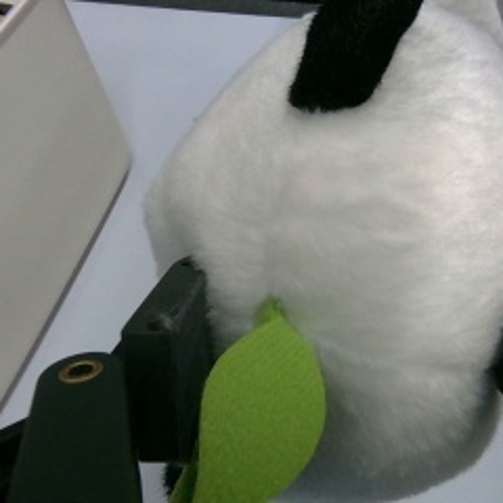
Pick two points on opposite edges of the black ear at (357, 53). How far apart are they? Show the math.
Physical span: about 1.5 cm
Endpoints: (310, 27), (385, 69)
Span in pixels = sqrt((385 - 310)^2 + (69 - 27)^2) = 86 px
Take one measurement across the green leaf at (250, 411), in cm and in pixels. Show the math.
Physical span: about 2.0 cm
Endpoints: (203, 397), (321, 433)
Span in pixels = sqrt((321 - 203)^2 + (433 - 397)^2) = 123 px
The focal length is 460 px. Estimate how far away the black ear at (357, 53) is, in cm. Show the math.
Distance = focal length * physical span / span in pixels = 460 * 1.5 / 86 = 8.0 cm
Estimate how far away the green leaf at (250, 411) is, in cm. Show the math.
Distance = focal length * physical span / span in pixels = 460 * 2.0 / 123 = 7.5 cm
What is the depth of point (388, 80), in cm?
8.0
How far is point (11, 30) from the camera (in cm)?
21.0
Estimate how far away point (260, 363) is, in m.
0.077
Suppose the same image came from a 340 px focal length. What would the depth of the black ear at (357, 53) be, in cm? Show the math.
Distance = focal length * physical span / span in pixels = 340 * 1.5 / 86 = 5.9 cm
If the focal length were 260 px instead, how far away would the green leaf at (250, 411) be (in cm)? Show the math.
Distance = focal length * physical span / span in pixels = 260 * 2.0 / 123 = 4.2 cm
